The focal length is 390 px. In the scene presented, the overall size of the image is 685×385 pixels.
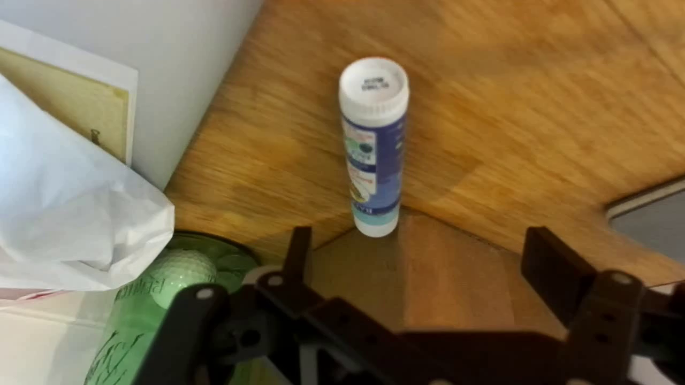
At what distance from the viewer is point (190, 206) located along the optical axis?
23.5cm

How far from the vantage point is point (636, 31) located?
0.12 meters

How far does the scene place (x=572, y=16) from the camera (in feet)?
0.38

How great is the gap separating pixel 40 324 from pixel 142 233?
157mm

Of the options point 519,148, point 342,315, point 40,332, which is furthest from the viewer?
point 40,332

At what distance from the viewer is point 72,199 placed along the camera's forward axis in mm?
144

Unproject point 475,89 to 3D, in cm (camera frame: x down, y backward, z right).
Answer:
(-3.8, -14.1, 4.7)

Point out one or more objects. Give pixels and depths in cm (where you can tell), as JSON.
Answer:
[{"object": "brown box", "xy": [455, 277], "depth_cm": 19.8}, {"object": "green glass", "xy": [134, 331]}]

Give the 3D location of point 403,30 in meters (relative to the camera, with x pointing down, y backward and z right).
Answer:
(-0.052, -0.123, 0.018)

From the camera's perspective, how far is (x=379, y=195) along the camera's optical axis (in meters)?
0.15

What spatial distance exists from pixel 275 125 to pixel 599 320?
5.13 inches

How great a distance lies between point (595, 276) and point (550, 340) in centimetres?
4.3

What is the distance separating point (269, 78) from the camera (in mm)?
145

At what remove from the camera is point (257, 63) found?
139 mm

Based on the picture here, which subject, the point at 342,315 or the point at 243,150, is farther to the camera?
the point at 243,150

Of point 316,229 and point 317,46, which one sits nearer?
point 317,46

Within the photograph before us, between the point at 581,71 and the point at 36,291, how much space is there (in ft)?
0.91

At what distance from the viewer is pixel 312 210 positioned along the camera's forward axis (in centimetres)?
23.0
